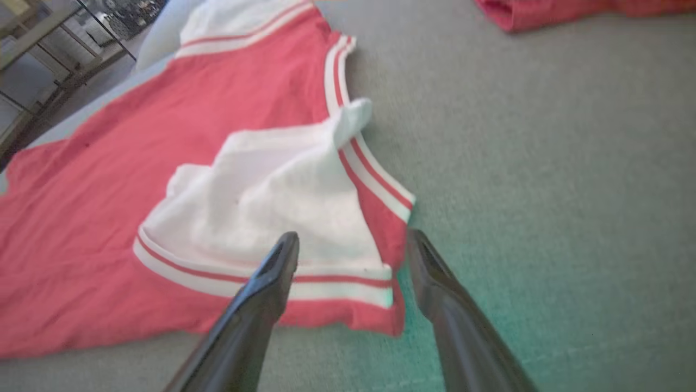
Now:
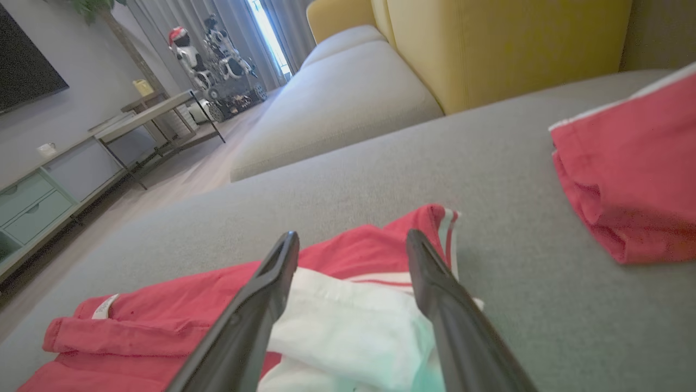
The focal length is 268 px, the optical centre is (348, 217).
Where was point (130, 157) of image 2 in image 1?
[27, 95]
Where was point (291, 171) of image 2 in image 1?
hidden
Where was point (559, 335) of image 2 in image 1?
[446, 102]
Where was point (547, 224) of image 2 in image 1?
[446, 17]
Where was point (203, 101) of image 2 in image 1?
[100, 14]
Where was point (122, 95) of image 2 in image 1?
out of view
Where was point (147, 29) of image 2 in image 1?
out of view
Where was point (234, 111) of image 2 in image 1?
[141, 23]
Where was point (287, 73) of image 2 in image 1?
out of view
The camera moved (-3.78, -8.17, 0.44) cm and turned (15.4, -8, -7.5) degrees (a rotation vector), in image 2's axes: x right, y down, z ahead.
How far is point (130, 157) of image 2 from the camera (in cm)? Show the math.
Match in image 1: (27, 95)
Lens distortion: too large to triangulate
Depth by eye ≈ 231.9 cm
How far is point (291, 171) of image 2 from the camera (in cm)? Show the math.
Match in image 1: hidden, so can't triangulate
Depth by eye ≈ 43.3 cm
